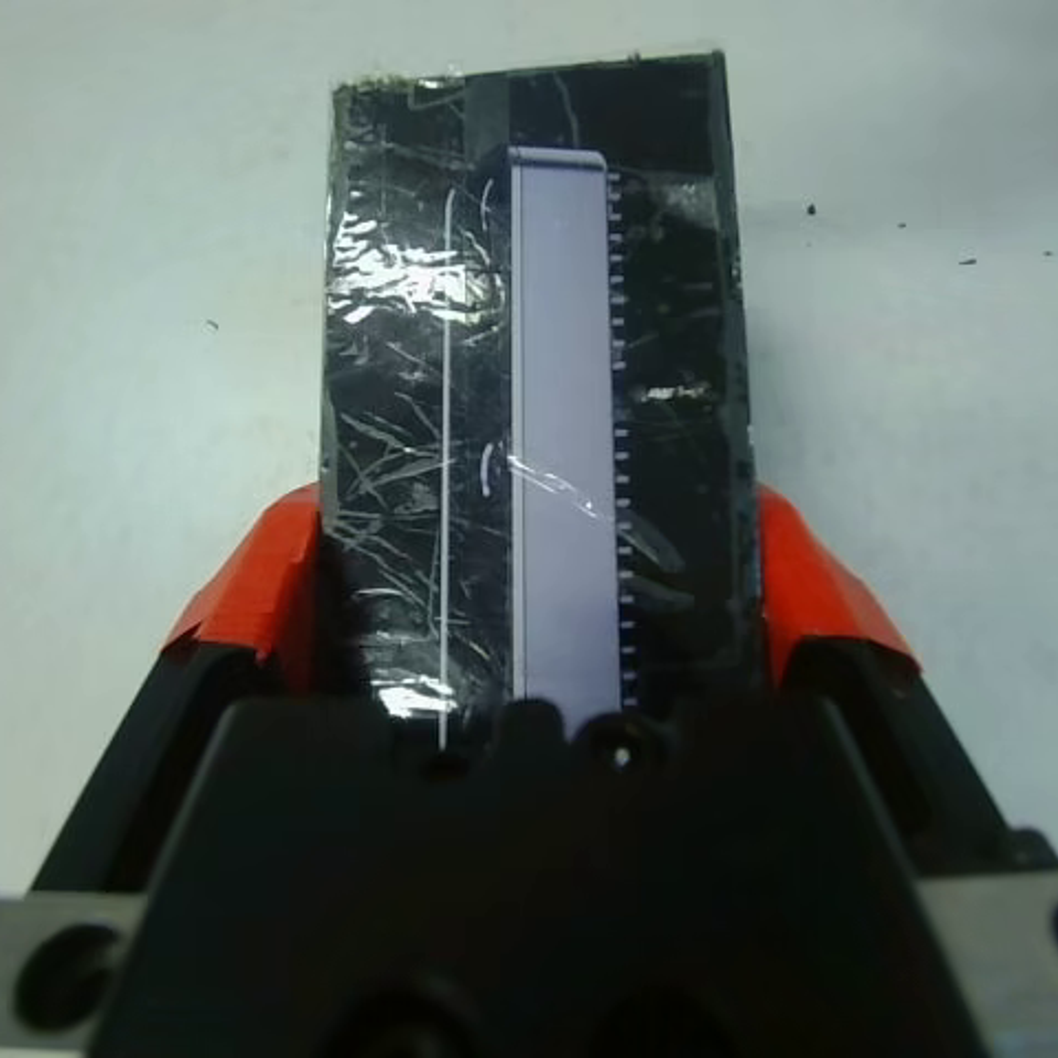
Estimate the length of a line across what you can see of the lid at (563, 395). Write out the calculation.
True span ≈ 6.2 cm
Edges: (325, 413), (743, 382)
Apparent span = √((743 - 325)² + (413 - 382)²) = 419 px
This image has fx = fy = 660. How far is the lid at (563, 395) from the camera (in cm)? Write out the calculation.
Depth = focal length × true span / apparent span = 660 × 6.2 / 419 = 9.8 cm
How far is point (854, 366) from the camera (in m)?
0.120
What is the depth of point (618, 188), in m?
0.101
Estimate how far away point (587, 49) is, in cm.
13.8
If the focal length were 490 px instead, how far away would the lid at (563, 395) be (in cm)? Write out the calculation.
Depth = focal length × true span / apparent span = 490 × 6.2 / 419 = 7.3 cm
